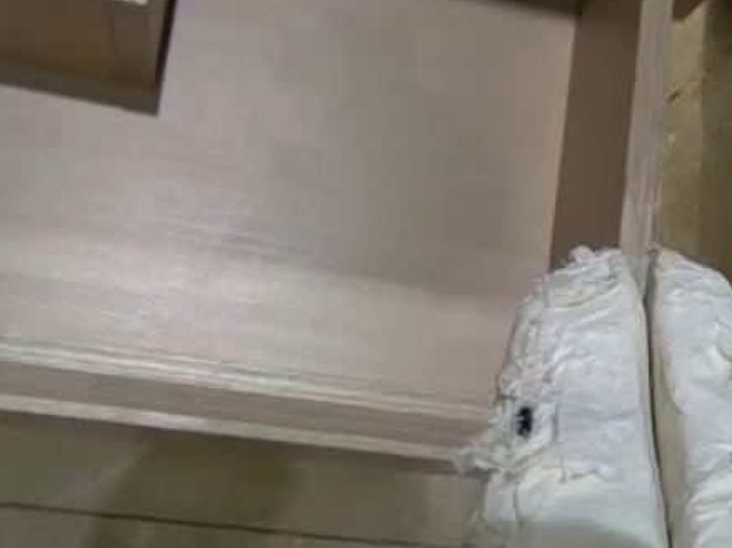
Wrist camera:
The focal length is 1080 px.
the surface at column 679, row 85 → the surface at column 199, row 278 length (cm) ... 41.2
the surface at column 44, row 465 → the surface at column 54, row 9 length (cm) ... 40.3
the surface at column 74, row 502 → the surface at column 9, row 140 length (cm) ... 32.4
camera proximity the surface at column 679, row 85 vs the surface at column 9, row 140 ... surface at column 9, row 140
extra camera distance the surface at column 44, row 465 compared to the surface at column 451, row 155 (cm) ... 17.0
